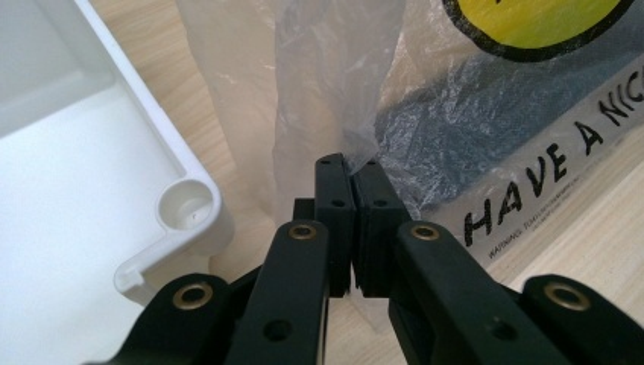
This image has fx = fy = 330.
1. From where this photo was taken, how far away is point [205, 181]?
98 mm
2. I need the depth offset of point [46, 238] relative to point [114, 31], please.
-71 mm
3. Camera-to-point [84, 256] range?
167 mm
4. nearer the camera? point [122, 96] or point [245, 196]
point [245, 196]
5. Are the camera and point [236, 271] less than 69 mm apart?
no
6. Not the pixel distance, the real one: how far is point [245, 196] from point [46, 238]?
104 mm
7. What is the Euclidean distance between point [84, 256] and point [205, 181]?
117 mm
